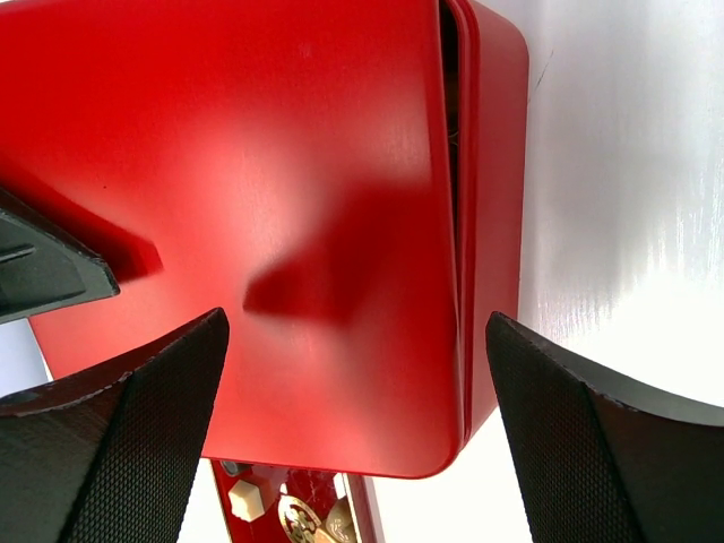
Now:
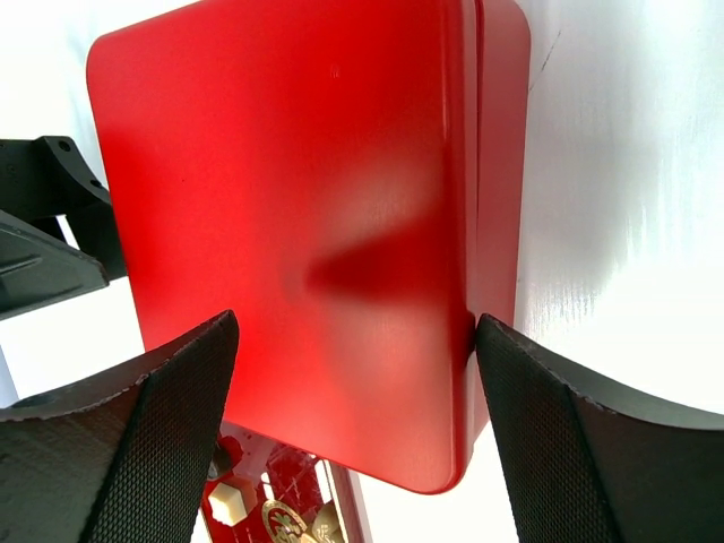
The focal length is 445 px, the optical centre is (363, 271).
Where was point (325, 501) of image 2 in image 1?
[339, 497]
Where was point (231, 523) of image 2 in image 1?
[249, 518]
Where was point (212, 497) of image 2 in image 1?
[231, 493]
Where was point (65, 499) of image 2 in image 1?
on the gripper
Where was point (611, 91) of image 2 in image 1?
[600, 103]
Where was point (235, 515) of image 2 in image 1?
[253, 511]
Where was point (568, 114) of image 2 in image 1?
[562, 125]
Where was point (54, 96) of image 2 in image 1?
hidden
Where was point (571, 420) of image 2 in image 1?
on the gripper
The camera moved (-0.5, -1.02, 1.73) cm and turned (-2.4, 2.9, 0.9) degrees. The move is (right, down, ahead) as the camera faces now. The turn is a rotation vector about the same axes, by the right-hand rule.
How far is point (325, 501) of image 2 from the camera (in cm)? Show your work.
Match in image 1: (339, 497)
Lens distortion: small
With the camera's turn undone = (339, 497) rotated by (2.4, -2.9, -0.9) degrees = (320, 475)
Parallax in y = 475 - 501 = -26 px
Pixels from centre = 475 - 271 = 204 px
Depth = (focal length · move down - pixels from centre · move ahead) / parallax = (445 · (-1.02) - 204 · 1.73) / (-26) = (-453.9 - 352.92) / (-26) = -806.82 / (-26) = 31.0 cm
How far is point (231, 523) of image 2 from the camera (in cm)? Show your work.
Match in image 1: (249, 518)
Lens distortion: small
With the camera's turn undone = (249, 518) rotated by (2.4, -2.9, -0.9) degrees = (231, 499)
Parallax in y = 499 - 523 = -24 px
Pixels from centre = 499 - 271 = 228 px
Depth = (focal length · move down - pixels from centre · move ahead) / parallax = (445 · (-1.02) - 228 · 1.73) / (-24) = (-453.9 - 394.44) / (-24) = -848.34 / (-24) = 35.3 cm
